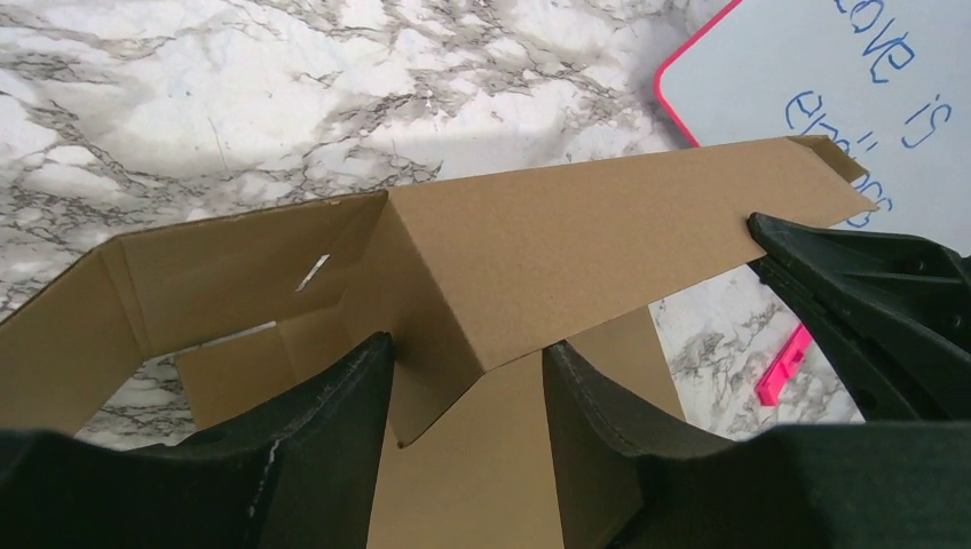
What distance is the cardboard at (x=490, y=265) from the camera at, in cm? No need to be exact. Return JSON.
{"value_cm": 15}
